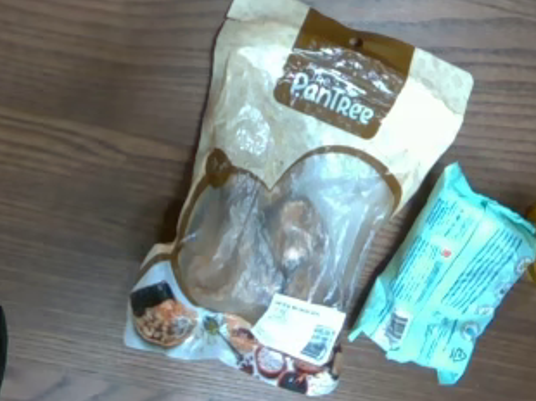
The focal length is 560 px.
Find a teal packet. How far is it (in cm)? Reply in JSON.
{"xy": [459, 263], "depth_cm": 33.9}
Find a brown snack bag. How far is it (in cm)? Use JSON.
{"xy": [336, 104], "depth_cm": 33.7}
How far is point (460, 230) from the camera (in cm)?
33.5
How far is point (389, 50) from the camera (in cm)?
33.9
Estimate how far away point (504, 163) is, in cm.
36.5
